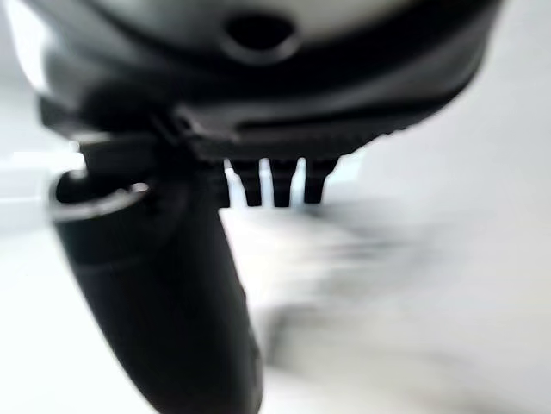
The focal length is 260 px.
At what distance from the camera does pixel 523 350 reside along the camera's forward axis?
0.20 m

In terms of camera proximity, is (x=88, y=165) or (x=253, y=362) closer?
(x=88, y=165)

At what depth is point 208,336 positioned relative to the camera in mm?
70

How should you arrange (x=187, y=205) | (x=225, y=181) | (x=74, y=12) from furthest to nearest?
(x=225, y=181), (x=187, y=205), (x=74, y=12)

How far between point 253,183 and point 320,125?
0.10 m

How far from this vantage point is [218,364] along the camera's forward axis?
7.4 centimetres

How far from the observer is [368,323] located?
226mm

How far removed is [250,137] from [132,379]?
0.07m

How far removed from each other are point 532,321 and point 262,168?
0.26m

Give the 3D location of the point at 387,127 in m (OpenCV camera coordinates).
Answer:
(0.027, -0.021, 0.062)

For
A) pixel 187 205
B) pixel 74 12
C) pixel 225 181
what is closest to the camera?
pixel 74 12

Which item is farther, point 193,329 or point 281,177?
point 281,177

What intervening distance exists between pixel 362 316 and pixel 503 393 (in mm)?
109

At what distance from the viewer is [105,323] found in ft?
0.20

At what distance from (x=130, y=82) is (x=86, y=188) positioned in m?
0.02

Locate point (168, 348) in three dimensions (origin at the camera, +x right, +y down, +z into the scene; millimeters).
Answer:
(-27, 34, 66)

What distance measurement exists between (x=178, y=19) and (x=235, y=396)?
9.6 cm

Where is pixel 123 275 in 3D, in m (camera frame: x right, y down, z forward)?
(-0.032, 0.013, 0.056)

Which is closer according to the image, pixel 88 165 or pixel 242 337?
pixel 88 165

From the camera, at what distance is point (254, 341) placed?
91mm

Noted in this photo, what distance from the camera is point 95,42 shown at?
0.04 m

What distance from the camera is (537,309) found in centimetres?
21.5

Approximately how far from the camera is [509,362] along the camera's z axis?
19.8 centimetres
